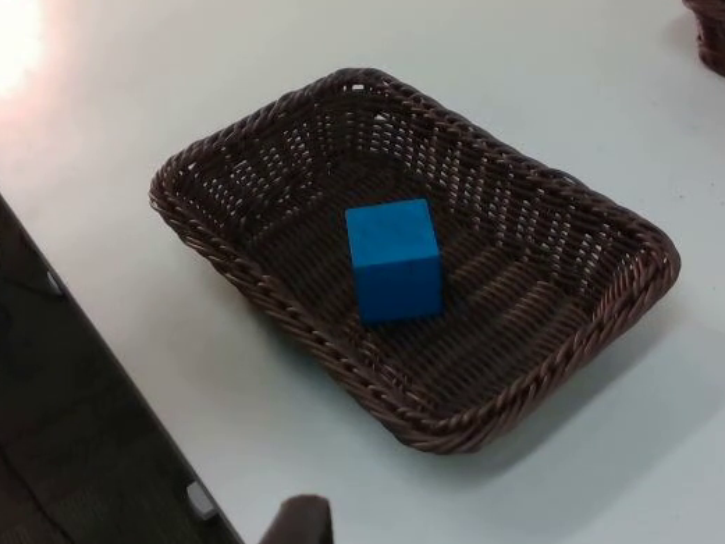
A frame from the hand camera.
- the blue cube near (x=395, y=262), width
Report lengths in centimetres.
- Best guess: 4.9 centimetres.
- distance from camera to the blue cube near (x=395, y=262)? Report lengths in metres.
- About 0.474 metres.
